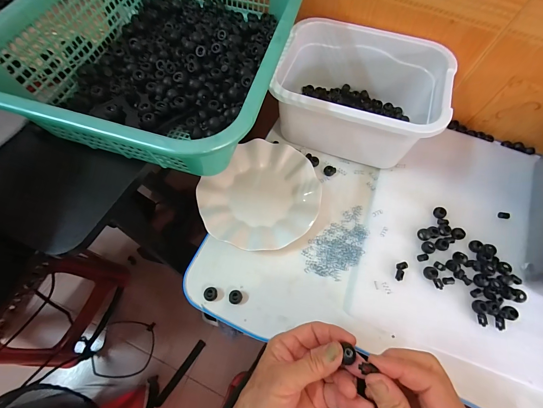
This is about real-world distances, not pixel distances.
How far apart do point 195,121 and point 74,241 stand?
0.635 feet

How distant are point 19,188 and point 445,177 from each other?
66.2cm

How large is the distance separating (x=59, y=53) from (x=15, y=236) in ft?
0.921

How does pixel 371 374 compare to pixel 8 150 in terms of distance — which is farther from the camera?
pixel 8 150

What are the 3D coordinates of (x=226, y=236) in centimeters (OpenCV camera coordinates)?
(-6.4, 4.6, 38.3)

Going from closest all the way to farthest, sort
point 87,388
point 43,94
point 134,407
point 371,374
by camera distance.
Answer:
point 371,374 → point 43,94 → point 134,407 → point 87,388

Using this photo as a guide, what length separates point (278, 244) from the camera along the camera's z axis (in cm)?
38.3

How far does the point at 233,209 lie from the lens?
0.414 meters

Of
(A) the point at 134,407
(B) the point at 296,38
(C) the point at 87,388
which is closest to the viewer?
(B) the point at 296,38

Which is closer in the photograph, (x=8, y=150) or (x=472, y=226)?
(x=8, y=150)

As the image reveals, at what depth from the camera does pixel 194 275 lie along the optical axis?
0.372 meters

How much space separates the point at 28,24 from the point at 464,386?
67.5cm

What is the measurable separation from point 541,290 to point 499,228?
0.315 feet

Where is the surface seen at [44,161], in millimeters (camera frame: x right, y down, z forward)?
(-348, -65, 412)

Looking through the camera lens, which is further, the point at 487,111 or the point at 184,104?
the point at 487,111

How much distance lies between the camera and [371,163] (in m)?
0.447

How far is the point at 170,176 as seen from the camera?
504 millimetres

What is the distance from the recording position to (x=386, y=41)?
435mm

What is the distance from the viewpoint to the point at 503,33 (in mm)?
376

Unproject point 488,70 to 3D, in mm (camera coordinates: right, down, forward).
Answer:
(339, -209, 421)

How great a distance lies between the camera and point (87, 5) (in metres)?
0.363

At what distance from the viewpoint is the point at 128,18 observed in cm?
42.6

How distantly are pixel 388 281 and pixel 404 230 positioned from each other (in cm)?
8.6
